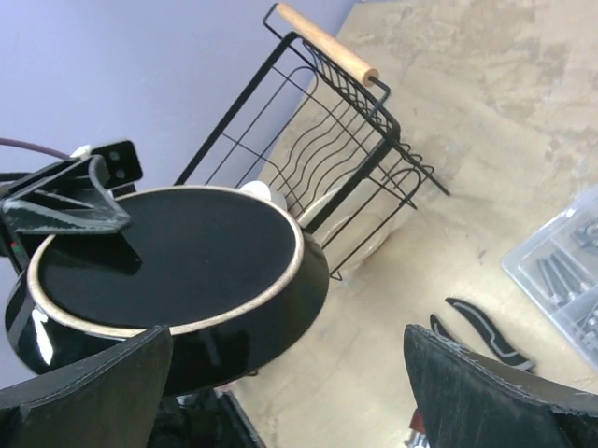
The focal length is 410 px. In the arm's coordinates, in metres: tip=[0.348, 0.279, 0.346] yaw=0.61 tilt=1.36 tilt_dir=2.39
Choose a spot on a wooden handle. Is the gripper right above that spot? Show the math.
Wooden handle: at (345, 58)
Going straight down, the gripper lands at: (551, 407)
Error right in the picture: about -0.033 m
Error up in the picture: about 0.301 m
Picture right, in the arm's axes = (cos(yaw), sin(yaw)) = (cos(0.61), sin(0.61)) = (0.820, 0.573)
Picture up, in the arm's axes = (-sin(yaw), cos(yaw)) = (-0.573, 0.820)
Move = error right * picture right + error up * picture up = -0.033 * (0.820, 0.573) + 0.301 * (-0.573, 0.820) = (-0.200, 0.228) m
New position = tip + move = (0.348, 0.279) + (-0.200, 0.228) = (0.148, 0.507) m
Distance to move = sqrt((-0.200)^2 + 0.228^2) = 0.303 m
Lined up (within 0.02 m)? 0.303 >= 0.02, so no
